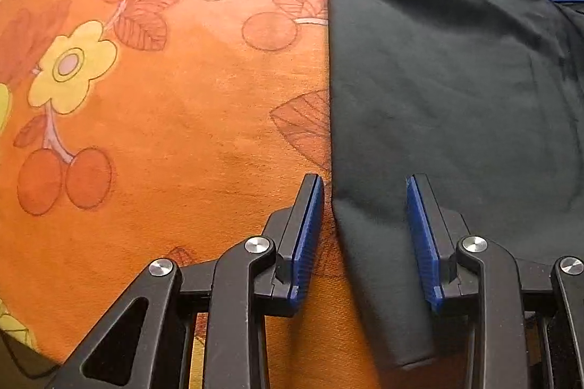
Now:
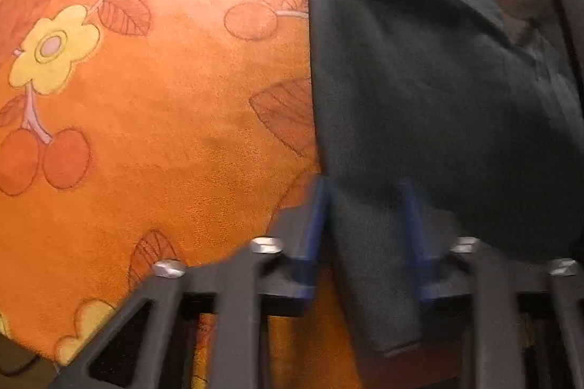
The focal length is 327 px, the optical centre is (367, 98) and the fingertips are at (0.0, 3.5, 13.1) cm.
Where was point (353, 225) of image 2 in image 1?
[371, 235]
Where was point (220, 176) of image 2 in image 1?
[241, 193]
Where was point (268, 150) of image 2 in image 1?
[289, 165]
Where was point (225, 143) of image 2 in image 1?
[245, 158]
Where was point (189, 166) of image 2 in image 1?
[210, 183]
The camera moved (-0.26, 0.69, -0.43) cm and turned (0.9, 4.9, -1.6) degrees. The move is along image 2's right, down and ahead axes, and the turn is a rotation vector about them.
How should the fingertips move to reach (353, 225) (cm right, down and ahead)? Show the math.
Match in image 1: (371, 235)
Lens distortion: too large to triangulate
Depth by eye ≈ 11.5 cm
Right of the camera ≈ -0.5 cm
Down from the camera ≈ 4.7 cm
Offset = (right, down, depth) − fingertips = (-0.5, 4.7, 11.5) − (0.0, 3.5, 13.1) = (-0.5, 1.2, -1.6) cm
Would the fingertips close on that exact spot? yes
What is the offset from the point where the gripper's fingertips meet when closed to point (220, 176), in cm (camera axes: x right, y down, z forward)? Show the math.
Match in image 1: (241, 193)
Lens distortion: noticeable, but triangulation still works here
With the camera's turn undone = (241, 193) rotated by (-0.9, -4.9, 1.6) degrees = (204, 198)
Disparity in y = 198 − 176 = 22 px
Pixels from centre = 198 − 98 = 100 px
Depth = (focal length × move down − pixels from centre × move ahead) ÷ disparity = (327 × 0.69 − 100 × (-0.43)) ÷ 22 = (225.63 − (-43)) ÷ 22 = 268.63 ÷ 22 = 12.2 cm
Right of the camera ≈ -6.0 cm
Down from the camera ≈ 3.2 cm
Offset = (right, down, depth) − fingertips = (-6.0, 3.2, 12.2) − (0.0, 3.5, 13.1) = (-6.0, -0.3, -0.9) cm
Would the fingertips close on that exact spot? no
